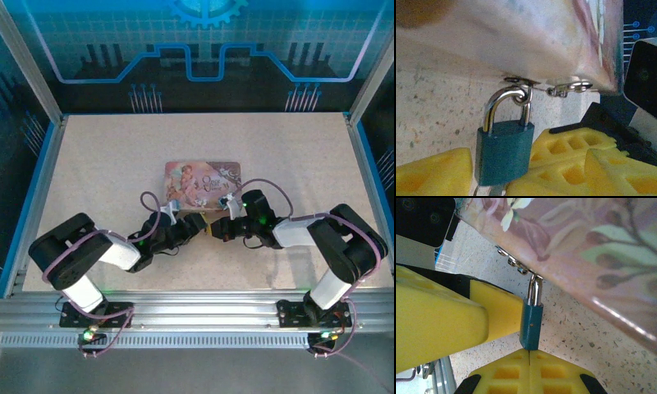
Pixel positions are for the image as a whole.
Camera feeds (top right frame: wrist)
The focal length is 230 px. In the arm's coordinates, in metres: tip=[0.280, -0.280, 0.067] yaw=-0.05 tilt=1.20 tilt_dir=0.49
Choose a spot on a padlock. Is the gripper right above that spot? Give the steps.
Padlock: pixel (505, 153)
Spot straight below the gripper: (516, 157)
Offset right in the picture ≈ -0.005 m
Offset up in the picture ≈ 0.003 m
Picture right, in the arm's axes = (cos(yaw), sin(yaw)) = (cos(-0.05), sin(-0.05)) = (0.999, -0.050)
Picture up, in the arm's axes = (-sin(yaw), cos(yaw)) = (0.050, 0.999)
Move = offset right * picture right + offset up * picture up = -0.005 * (0.999, -0.050) + 0.003 * (0.050, 0.999) = (-0.005, 0.003) m
New position = tip + move = (0.280, -0.280) + (-0.005, 0.003) = (0.275, -0.277) m
Distance to move = sqrt((-0.005)^2 + 0.003^2) = 0.006 m
Lined up (within 0.02 m)? 0.006 < 0.02, so yes
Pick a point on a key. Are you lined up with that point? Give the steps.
Key: pixel (494, 193)
Spot straight below the gripper: (516, 157)
Offset right in the picture ≈ 0.007 m (measured in the arm's xy plane; from this camera angle, the point appears left of the landing spot)
Offset up in the picture ≈ -0.023 m
Picture right, in the arm's axes = (cos(yaw), sin(yaw)) = (cos(-0.05), sin(-0.05)) = (0.999, -0.050)
Picture up, in the arm's axes = (-sin(yaw), cos(yaw)) = (0.050, 0.999)
Move = offset right * picture right + offset up * picture up = 0.007 * (0.999, -0.050) + (-0.023) * (0.050, 0.999) = (0.006, -0.023) m
New position = tip + move = (0.280, -0.280) + (0.006, -0.023) = (0.286, -0.303) m
Distance to move = sqrt(0.006^2 + (-0.023)^2) = 0.024 m
Lined up (within 0.02 m)? 0.024 >= 0.02, so no
